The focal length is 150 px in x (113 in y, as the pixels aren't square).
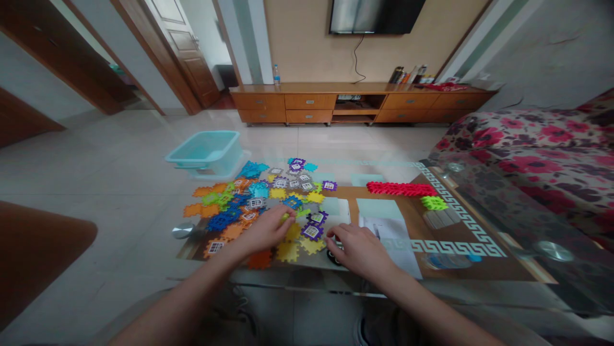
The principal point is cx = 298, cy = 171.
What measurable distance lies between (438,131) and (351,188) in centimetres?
166.4

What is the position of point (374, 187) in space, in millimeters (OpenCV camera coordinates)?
(255, 70, 500)

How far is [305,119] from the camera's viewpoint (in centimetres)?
167.8

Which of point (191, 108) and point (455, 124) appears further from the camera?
point (191, 108)

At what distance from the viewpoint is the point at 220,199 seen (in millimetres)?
472

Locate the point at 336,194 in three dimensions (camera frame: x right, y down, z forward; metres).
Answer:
(0.253, 0.191, 0.988)

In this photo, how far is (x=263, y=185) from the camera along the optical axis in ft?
1.679

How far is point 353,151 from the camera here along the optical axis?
4.908ft

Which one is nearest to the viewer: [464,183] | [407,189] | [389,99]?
[407,189]

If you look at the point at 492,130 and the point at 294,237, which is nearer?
the point at 294,237

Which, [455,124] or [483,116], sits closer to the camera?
[483,116]

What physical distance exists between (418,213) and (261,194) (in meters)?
0.822

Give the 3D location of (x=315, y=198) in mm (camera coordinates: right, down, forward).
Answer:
(53, 110, 472)

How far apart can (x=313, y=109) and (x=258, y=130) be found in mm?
831

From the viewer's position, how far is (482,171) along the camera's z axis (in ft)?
2.597

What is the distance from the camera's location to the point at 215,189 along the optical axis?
1.680ft

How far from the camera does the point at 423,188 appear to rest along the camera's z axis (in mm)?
490

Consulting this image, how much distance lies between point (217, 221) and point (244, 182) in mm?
181

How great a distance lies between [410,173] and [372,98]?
131.6 cm

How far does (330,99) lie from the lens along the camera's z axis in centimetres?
147.3

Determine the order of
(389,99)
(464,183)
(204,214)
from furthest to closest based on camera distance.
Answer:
(389,99)
(464,183)
(204,214)

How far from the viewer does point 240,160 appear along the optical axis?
0.621 meters

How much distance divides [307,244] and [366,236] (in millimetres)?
156
